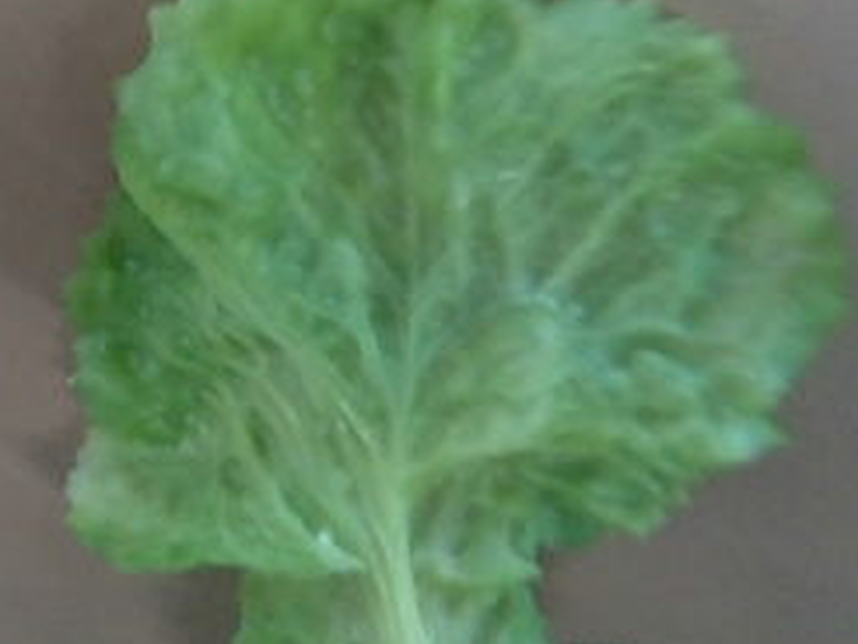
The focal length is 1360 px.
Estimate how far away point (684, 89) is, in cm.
19.7
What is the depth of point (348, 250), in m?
0.198
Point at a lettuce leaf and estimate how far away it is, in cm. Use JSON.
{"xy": [464, 267], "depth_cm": 19.8}
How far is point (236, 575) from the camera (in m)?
0.242
